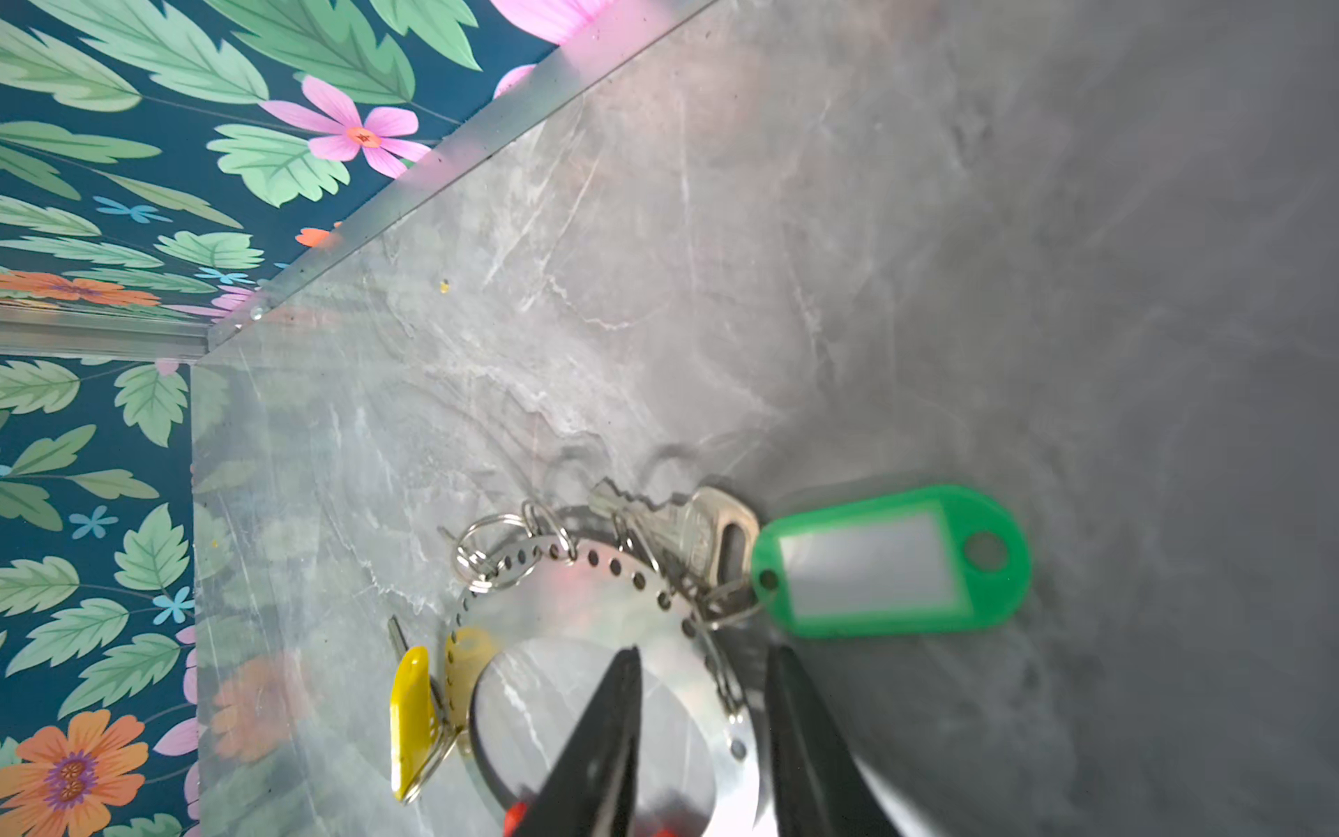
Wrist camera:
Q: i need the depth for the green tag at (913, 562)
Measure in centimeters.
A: The depth is 8.7cm.
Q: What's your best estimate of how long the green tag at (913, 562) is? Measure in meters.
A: Roughly 0.051m.
